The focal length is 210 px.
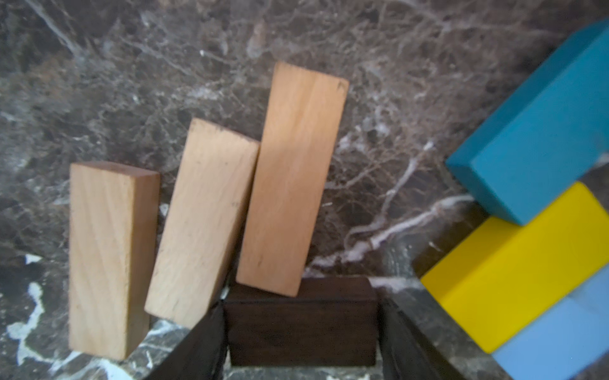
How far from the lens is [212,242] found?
0.079 metres

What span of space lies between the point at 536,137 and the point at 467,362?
9.6 cm

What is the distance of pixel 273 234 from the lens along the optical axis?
0.078m

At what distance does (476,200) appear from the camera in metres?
0.087

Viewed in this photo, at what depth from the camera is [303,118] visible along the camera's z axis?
0.232 feet

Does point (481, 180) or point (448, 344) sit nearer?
point (481, 180)

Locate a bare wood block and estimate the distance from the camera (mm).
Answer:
(293, 177), 74 mm

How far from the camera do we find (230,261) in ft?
0.301

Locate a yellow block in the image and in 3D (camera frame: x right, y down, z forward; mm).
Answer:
[514,272], at (76, 27, 76)

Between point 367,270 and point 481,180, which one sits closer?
point 481,180

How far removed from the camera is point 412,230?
0.297 ft

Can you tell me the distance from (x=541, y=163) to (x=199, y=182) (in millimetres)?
115

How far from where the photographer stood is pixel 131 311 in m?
0.088

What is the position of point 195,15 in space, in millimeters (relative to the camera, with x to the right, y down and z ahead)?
(-40, -62, 80)

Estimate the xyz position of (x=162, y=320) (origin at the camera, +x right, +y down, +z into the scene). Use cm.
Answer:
(-6.7, 5.8, 10.2)

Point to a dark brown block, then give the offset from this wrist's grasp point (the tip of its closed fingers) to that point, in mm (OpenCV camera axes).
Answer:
(296,339), offset (-3, 4, -12)

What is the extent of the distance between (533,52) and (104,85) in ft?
0.538

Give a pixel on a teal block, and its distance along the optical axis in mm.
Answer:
[540,131], 68 mm

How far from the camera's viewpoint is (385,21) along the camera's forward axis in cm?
7.8

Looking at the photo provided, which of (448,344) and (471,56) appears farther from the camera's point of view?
(448,344)
